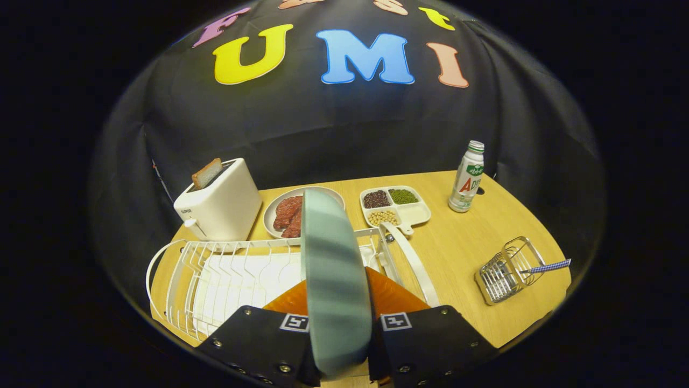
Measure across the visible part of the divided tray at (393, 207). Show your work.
Actual size ≈ 16.2 cm
Edge pixels: (361, 210), (430, 210)
Apparent size = 430 - 361 = 69 px
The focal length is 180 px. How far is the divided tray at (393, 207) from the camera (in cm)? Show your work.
Depth = focal length × actual size / apparent size = 180 × 16.2 / 69 = 42.3 cm
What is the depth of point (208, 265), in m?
0.258
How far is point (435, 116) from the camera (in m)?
0.581
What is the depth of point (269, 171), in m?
0.591
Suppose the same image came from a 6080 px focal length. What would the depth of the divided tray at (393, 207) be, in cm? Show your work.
Depth = focal length × actual size / apparent size = 6080 × 16.2 / 69 = 1427.5 cm
